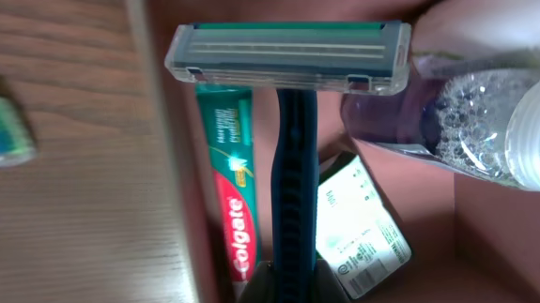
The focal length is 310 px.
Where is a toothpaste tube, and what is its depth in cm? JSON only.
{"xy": [223, 99], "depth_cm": 18.0}
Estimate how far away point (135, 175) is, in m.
0.187
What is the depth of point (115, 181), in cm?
18.5
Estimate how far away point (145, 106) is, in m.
0.181
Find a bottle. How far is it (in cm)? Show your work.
Pixel: (486, 122)
Edge pixels: (460, 172), (472, 72)
Apparent size = √((472 − 460)² + (172 − 72)²) = 101 px
Physical size ≈ 3.9 cm
Distance = focal length × physical size / apparent size = 310 × 3.9 / 101 = 12.0 cm
